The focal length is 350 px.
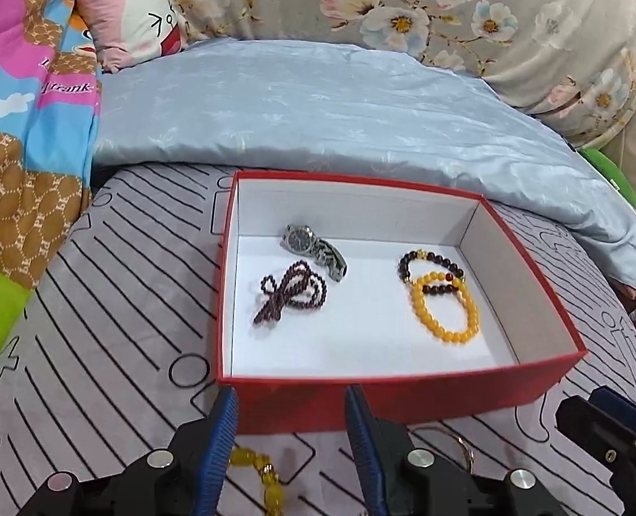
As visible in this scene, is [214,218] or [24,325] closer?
[24,325]

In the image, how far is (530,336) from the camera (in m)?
0.233

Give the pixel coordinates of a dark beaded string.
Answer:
(289, 294)

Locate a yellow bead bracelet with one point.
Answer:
(445,308)

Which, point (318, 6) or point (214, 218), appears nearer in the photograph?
point (214, 218)

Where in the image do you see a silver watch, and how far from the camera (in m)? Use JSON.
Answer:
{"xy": [315, 248], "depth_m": 0.292}

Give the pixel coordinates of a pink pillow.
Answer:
[136,13]

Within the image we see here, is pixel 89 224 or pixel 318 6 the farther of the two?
pixel 318 6

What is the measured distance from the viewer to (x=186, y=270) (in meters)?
0.262

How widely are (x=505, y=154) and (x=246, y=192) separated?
49.3cm

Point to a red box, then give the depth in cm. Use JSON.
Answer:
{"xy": [403, 396], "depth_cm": 15.9}

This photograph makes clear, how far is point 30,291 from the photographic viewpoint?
26.5 centimetres

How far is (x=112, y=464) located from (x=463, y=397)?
0.664ft

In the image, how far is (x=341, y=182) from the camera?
11.19 inches

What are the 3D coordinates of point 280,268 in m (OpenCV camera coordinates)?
(-0.030, 0.008, 0.281)

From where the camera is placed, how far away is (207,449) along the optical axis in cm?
7.7

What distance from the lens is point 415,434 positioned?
190 millimetres

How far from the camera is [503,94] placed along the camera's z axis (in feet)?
3.390

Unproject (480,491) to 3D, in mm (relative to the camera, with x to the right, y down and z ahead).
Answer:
(42, 55, 65)

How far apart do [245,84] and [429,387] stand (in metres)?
0.592

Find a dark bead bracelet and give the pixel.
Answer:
(431, 268)

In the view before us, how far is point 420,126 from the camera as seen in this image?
533 millimetres

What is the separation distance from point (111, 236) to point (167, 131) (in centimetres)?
17.1
